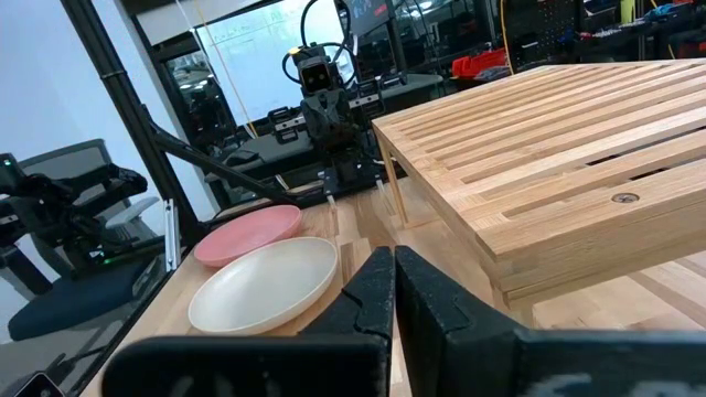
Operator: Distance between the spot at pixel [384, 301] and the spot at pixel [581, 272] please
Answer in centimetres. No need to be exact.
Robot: About 11 centimetres.
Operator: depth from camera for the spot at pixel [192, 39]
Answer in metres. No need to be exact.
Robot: About 3.34 metres.
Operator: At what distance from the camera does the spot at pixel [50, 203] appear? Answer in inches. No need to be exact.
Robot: About 29 inches.
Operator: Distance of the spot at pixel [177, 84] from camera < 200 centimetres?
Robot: Nope.
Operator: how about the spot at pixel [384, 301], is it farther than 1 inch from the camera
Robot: Yep.
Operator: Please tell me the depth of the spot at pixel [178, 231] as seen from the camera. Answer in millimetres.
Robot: About 726 millimetres.
